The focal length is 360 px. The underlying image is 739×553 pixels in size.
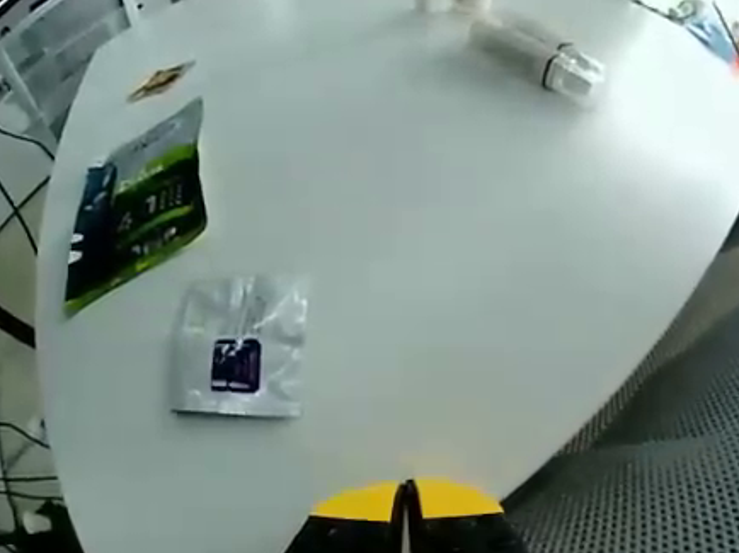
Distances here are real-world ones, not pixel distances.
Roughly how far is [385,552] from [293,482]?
0.065m

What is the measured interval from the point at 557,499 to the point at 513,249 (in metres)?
0.111

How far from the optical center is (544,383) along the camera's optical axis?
0.412ft

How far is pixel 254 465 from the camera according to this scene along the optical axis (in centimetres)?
12.0

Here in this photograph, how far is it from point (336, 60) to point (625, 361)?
11.72 inches

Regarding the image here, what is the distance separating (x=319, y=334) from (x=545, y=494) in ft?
0.361

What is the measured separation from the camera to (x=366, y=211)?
175mm

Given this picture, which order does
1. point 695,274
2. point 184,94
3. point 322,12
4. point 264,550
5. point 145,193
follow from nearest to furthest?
1. point 264,550
2. point 695,274
3. point 145,193
4. point 184,94
5. point 322,12

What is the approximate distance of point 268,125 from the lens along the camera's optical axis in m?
0.224

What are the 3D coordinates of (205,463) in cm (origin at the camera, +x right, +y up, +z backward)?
(-6.9, -7.3, -12.1)

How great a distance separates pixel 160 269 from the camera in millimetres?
171

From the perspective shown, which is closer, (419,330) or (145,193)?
(419,330)

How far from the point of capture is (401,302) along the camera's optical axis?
0.488ft

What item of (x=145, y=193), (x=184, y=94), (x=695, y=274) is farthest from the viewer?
(x=184, y=94)

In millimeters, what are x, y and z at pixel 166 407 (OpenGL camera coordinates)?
(-92, -55, -134)

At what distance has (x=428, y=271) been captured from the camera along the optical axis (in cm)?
15.5

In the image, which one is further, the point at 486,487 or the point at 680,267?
the point at 680,267

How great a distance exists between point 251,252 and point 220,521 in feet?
0.398

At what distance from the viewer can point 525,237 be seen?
0.160 m

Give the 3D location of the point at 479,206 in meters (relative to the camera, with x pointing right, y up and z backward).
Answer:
(0.054, 0.035, -0.172)

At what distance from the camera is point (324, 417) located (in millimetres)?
128

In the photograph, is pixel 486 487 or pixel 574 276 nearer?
pixel 486 487

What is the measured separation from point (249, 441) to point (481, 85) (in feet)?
0.869
